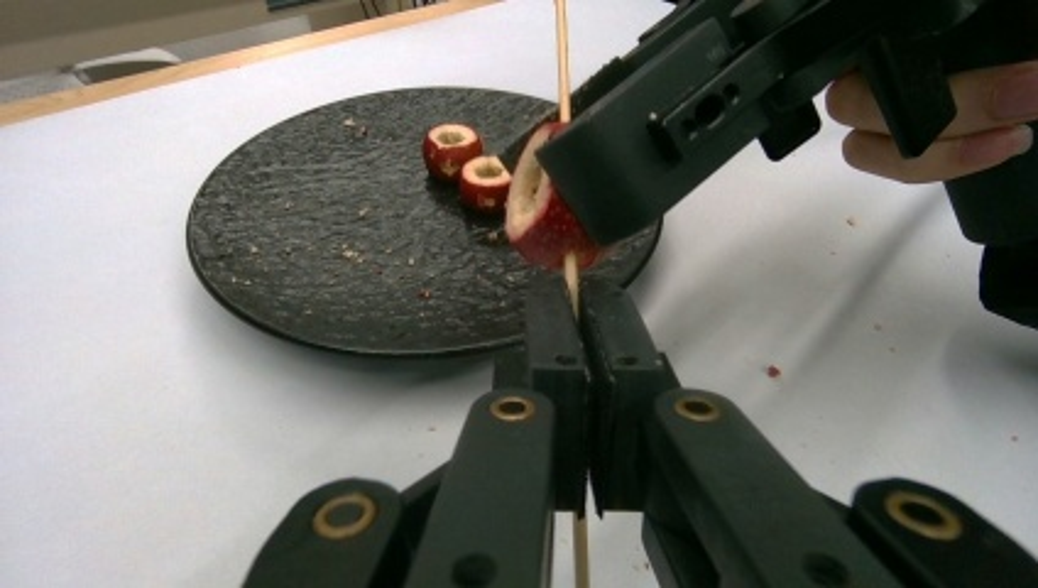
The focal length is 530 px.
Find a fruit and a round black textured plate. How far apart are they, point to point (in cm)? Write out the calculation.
Fruit: at (451, 143), depth ≈ 27.1 cm
Round black textured plate: at (341, 251), depth ≈ 22.6 cm
Gap in the image plane ≈ 7.2 cm
Depth gap = 27.1 − 22.6 = 4.5 cm
Distance = √(gap in the image plane² + depth gap²) = √(7.2² + 4.5²) = 8.5 cm
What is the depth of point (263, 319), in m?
0.180
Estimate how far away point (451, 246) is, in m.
0.234
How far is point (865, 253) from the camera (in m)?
0.251
